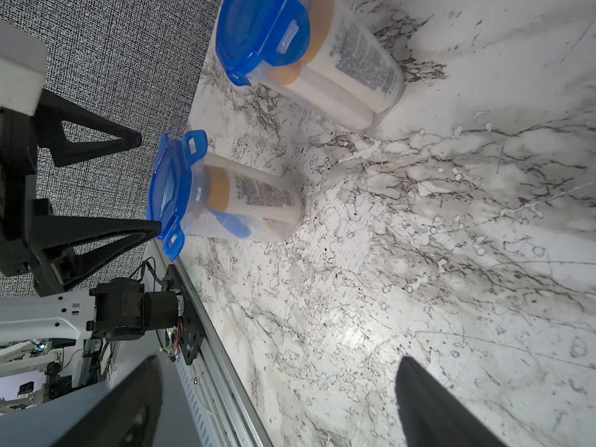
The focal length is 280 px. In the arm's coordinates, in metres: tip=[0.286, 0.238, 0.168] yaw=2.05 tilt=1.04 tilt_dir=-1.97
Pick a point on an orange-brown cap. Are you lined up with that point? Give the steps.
Orange-brown cap: pixel (219, 187)
Spot straight below the gripper: (445, 335)
Offset right in the picture ~ -0.123 m
Offset up in the picture ~ 0.109 m
Picture right, in the arm's axes = (cos(yaw), sin(yaw)) = (cos(2.05), sin(2.05)) = (-0.461, 0.887)
Picture up, in the arm's axes = (-sin(yaw), cos(yaw)) = (-0.887, -0.461)
Move = offset right * picture right + offset up * picture up = -0.123 * (-0.461, 0.887) + 0.109 * (-0.887, -0.461) = (-0.040, -0.159) m
Goal = tip + move = (0.286, 0.238) + (-0.040, -0.159) = (0.246, 0.079) m
Length of the move = sqrt((-0.040)**2 + (-0.159)**2) = 0.164 m
Lined up (within 0.02 m)? 0.164 >= 0.02, so no
